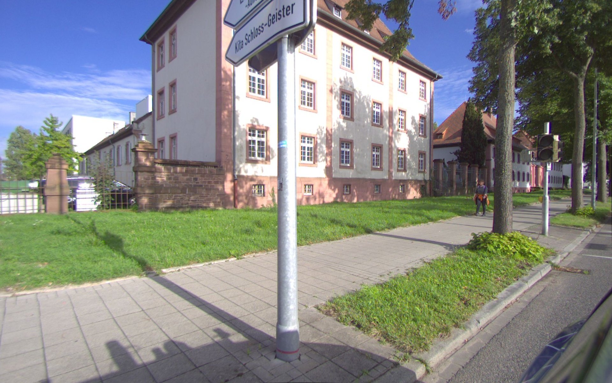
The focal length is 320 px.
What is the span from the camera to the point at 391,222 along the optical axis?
10.1 metres

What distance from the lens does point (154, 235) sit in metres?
7.45

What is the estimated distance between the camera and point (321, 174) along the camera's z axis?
20367mm

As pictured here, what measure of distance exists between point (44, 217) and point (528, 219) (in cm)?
1706

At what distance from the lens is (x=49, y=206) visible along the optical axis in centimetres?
1099

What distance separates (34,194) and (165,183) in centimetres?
434

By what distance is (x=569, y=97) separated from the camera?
1726 cm

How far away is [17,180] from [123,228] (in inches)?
303

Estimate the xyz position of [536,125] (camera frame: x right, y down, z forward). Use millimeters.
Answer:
(17357, -4405, 23423)

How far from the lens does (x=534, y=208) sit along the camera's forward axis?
58.0 ft

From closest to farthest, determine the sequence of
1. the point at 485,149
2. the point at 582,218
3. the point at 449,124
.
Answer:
the point at 582,218, the point at 485,149, the point at 449,124

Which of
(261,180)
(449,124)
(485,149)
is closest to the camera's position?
(261,180)

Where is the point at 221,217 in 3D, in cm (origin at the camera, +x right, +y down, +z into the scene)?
(-246, 88, 969)

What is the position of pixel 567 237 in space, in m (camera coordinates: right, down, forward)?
(7.68, 1.38, 9.15)

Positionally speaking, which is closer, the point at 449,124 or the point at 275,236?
the point at 275,236

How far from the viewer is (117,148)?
31.7 m

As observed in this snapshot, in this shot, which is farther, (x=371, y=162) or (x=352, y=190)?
(x=371, y=162)

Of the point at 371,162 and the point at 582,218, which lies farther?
the point at 371,162

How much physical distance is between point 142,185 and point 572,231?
1561 cm

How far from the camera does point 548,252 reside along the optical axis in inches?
265

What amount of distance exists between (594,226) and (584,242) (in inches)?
138

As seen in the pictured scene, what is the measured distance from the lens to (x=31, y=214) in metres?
10.2

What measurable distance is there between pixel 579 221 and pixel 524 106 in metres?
15.5
